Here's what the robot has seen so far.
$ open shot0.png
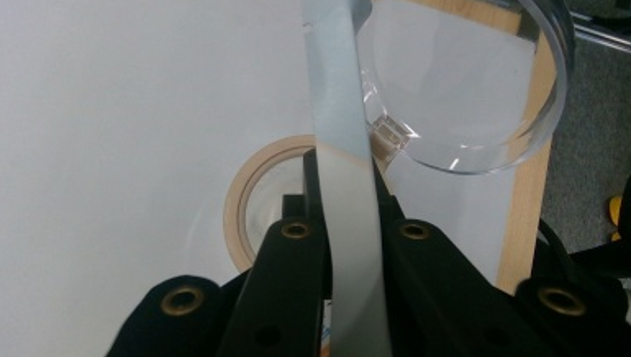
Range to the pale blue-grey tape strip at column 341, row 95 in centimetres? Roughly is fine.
9
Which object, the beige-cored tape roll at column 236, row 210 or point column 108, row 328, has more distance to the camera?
point column 108, row 328
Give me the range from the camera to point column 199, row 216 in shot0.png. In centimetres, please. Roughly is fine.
25
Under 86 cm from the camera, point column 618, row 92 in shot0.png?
no
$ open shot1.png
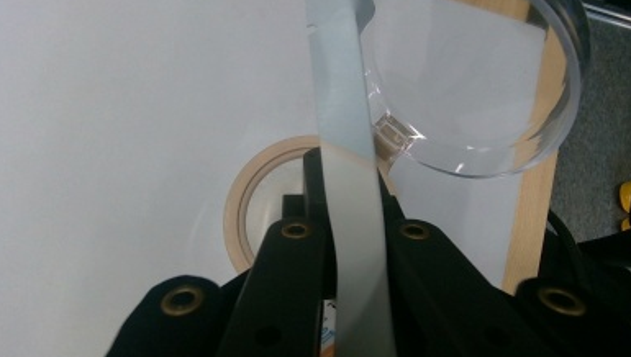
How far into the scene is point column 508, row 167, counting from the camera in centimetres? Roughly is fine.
12
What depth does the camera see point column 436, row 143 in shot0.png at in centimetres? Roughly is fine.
15
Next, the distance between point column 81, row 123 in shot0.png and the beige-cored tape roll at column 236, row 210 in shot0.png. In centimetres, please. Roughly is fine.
18
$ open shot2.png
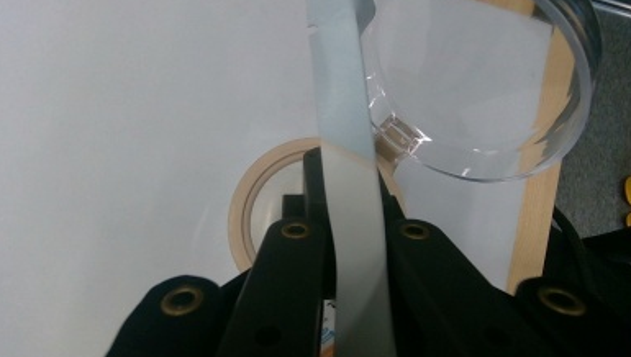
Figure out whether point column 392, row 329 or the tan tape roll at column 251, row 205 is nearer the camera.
point column 392, row 329
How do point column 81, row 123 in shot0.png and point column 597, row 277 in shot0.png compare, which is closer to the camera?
point column 81, row 123 in shot0.png
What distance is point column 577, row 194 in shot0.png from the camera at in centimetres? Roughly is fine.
102
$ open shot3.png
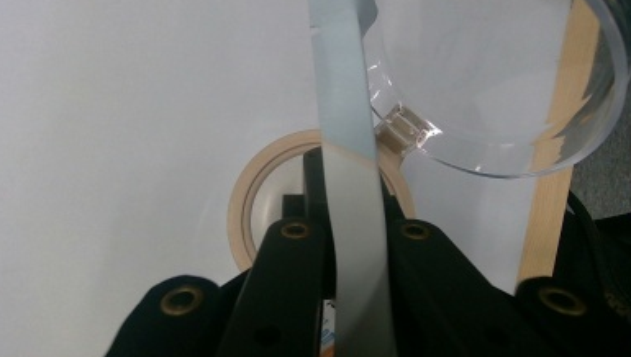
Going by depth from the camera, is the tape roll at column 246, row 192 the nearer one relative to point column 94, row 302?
yes
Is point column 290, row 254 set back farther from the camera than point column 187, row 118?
no
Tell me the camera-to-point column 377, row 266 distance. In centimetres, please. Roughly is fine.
8
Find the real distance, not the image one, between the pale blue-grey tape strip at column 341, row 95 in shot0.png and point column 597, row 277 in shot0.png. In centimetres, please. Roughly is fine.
49
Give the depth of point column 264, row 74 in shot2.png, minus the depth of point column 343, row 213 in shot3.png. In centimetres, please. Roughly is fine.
19
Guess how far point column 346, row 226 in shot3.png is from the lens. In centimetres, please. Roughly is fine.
8
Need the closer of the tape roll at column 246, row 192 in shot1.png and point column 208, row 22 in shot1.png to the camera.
tape roll at column 246, row 192 in shot1.png
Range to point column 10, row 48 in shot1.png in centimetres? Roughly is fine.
26
